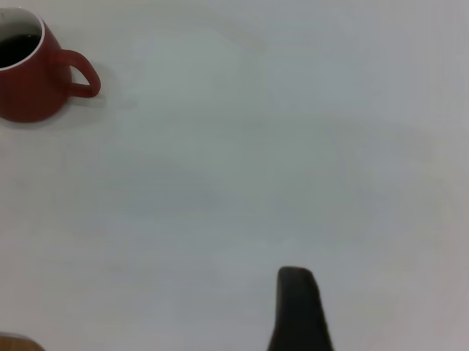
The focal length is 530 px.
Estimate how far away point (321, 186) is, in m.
0.529
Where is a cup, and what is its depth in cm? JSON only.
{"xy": [18, 87], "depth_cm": 51.6}
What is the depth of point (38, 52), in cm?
50.7
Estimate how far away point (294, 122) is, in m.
0.566
